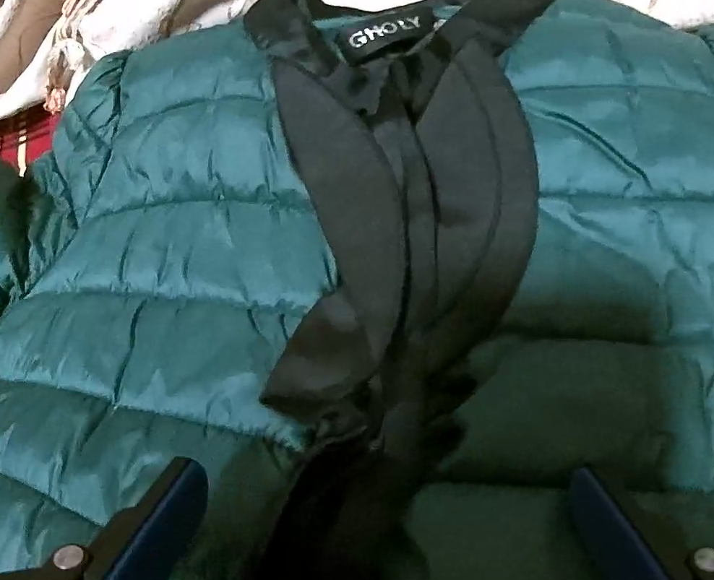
camera to the spot at pixel 130,143 distance pls
(Unit: cm) Answer: 21.0 centimetres or so.
distance camera the spot at pixel 67,422
(Unit: cm) Answer: 14.3 centimetres.
Say the depth of the spot at pixel 131,123. (Unit: cm) Answer: Approximately 21.3 centimetres.
depth of the spot at pixel 407,497
(Unit: cm) Answer: 10.8 centimetres, roughly.
How far into the scene is the spot at pixel 579,57, counting from the camera? (Unit: cm) Answer: The camera is 15.1 centimetres from the spot at pixel 579,57.
Along the camera's depth axis, how much farther is the spot at pixel 13,355 than the spot at pixel 89,557? (Unit: cm) Answer: by 11.2 centimetres
